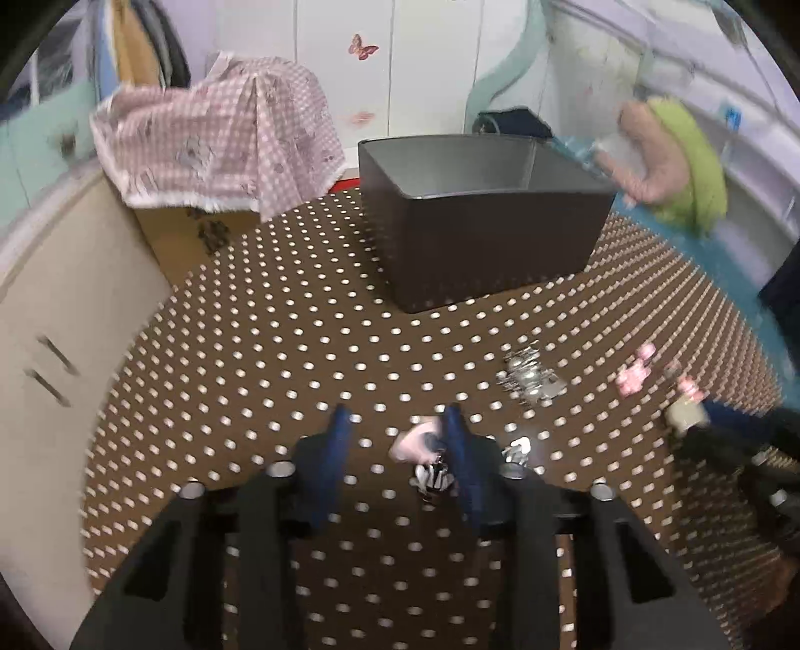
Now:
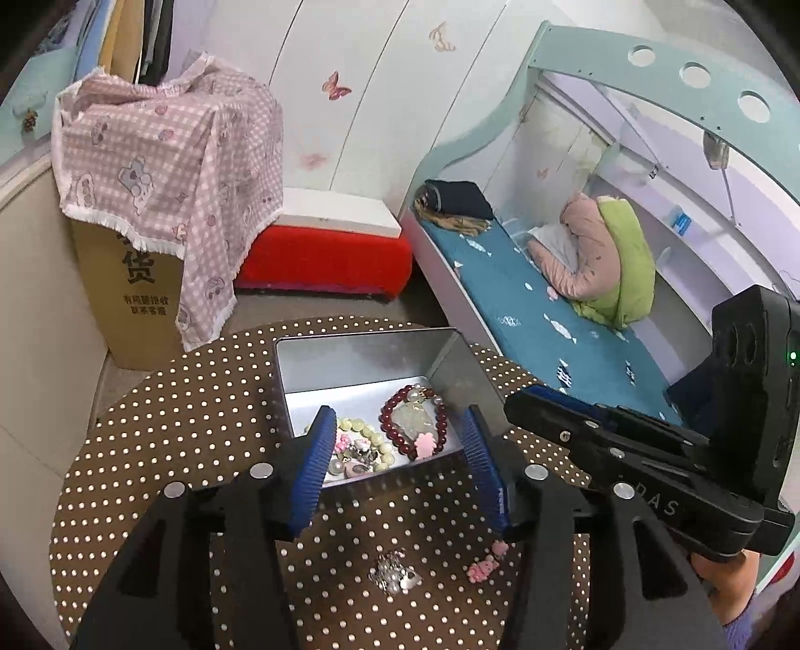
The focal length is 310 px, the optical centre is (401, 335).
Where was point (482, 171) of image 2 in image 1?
[530, 96]
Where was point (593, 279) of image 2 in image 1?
[665, 180]
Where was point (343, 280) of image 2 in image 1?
hidden
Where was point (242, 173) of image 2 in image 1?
[298, 131]
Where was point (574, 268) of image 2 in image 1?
[645, 173]
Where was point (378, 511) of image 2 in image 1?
[497, 308]
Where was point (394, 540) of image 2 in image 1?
[523, 338]
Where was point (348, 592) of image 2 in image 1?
[472, 404]
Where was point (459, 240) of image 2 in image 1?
hidden
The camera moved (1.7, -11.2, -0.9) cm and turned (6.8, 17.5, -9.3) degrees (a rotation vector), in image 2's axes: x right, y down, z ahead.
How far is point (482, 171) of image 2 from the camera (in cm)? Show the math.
Same point in image 1: (530, 96)
Lens distortion: too large to triangulate
Depth by eye ~ 143.9 cm
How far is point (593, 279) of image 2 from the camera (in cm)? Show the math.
Same point in image 1: (665, 180)
Lens distortion: too large to triangulate
Depth by eye ~ 118.3 cm
